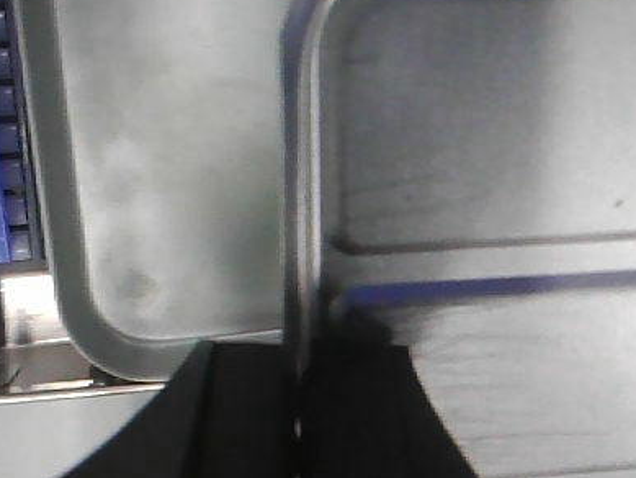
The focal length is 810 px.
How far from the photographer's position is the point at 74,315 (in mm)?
260

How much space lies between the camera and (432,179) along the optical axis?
0.120 m

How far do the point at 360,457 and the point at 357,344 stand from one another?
0.092 ft

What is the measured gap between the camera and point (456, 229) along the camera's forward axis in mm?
124

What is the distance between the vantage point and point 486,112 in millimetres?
118

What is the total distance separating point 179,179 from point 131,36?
0.049 metres

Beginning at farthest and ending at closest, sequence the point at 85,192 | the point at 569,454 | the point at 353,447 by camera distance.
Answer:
1. the point at 85,192
2. the point at 569,454
3. the point at 353,447

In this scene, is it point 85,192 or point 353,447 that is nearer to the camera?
point 353,447

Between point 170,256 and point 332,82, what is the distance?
172 millimetres

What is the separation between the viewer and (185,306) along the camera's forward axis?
276mm

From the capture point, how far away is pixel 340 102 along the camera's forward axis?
0.371ft

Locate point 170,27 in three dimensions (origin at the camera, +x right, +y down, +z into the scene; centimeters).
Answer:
(-4.8, -7.0, 26.3)

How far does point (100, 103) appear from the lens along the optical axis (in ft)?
0.859

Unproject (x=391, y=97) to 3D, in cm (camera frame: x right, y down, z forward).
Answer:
(1.0, -2.0, 11.5)

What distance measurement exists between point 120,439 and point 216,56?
0.198m

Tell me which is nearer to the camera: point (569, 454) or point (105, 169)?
point (569, 454)

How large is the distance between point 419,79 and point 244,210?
0.543 feet

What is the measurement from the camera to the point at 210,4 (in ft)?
0.865

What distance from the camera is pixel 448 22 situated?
0.113m

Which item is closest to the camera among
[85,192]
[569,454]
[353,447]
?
[353,447]

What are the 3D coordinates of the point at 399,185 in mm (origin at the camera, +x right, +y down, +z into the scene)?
(12, -8, 119)

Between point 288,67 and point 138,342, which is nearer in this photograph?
point 288,67

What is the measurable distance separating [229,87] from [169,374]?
0.099 m
